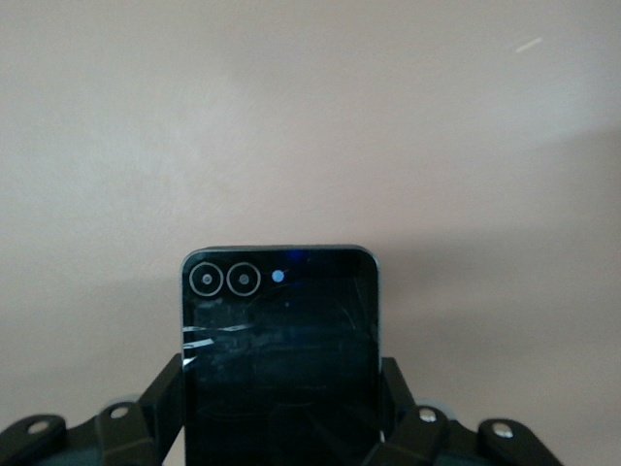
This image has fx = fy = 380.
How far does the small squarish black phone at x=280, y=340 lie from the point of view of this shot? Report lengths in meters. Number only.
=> 0.143
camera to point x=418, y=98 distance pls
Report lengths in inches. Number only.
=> 9.3
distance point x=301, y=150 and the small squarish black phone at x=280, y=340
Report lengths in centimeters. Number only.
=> 12.9
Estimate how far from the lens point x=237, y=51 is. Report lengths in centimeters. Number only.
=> 22.7
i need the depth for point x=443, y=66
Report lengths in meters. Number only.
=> 0.236
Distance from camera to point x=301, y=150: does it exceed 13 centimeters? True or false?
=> True.
